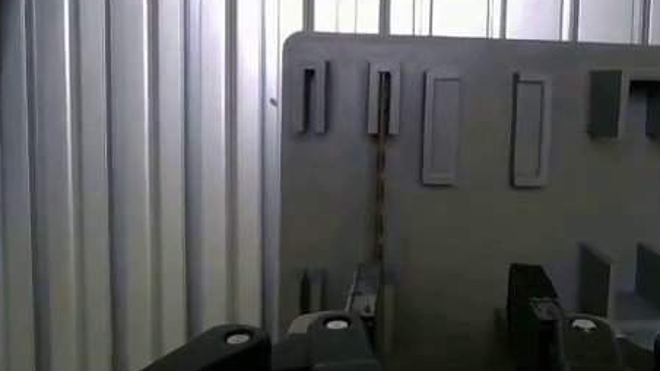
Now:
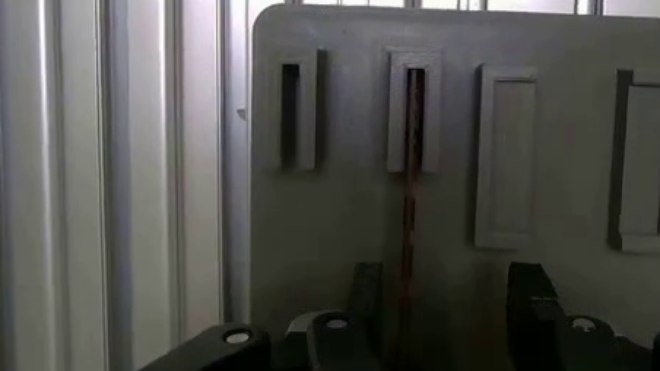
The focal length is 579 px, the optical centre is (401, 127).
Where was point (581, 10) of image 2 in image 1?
[491, 35]
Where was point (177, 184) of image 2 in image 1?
[232, 147]
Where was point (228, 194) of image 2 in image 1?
[266, 153]
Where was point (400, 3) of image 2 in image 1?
[376, 31]
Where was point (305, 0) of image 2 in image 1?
[315, 29]
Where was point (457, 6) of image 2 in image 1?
[413, 33]
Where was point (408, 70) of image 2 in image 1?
[380, 73]
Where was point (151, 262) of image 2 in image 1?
[215, 197]
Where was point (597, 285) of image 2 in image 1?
[502, 209]
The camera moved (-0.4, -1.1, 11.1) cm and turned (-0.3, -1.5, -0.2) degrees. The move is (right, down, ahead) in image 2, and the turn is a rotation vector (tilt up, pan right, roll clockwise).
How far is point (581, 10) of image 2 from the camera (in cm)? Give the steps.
Same point in image 1: (491, 35)
Lens distortion: small
Without the rotation = (491, 35) rotated by (0.3, 1.5, 0.2) degrees = (507, 32)
Disparity in x = 507 - 581 = -74 px
Pixels from centre = 507 - 401 = 106 px
Depth = (focal length · move right - pixels from centre · move ahead) / disparity = (579 · (-0.4) - 106 · 11.1) / (-74) = (-231.6 - 1176.6) / (-74) = -1408.2 / (-74) = 19.0 cm
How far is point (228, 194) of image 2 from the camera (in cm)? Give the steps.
Same point in image 1: (266, 153)
Lens distortion: small
Without the rotation = (266, 153) rotated by (0.3, 1.5, 0.2) degrees = (282, 149)
Disparity in x = 282 - 228 = 54 px
Pixels from centre = 282 - 401 = -119 px
Depth = (focal length · move right - pixels from centre · move ahead) / disparity = (579 · (-0.4) - (-119) · 11.1) / 54 = (-231.6 - (-1320.9)) / 54 = 1089.3 / 54 = 20.2 cm
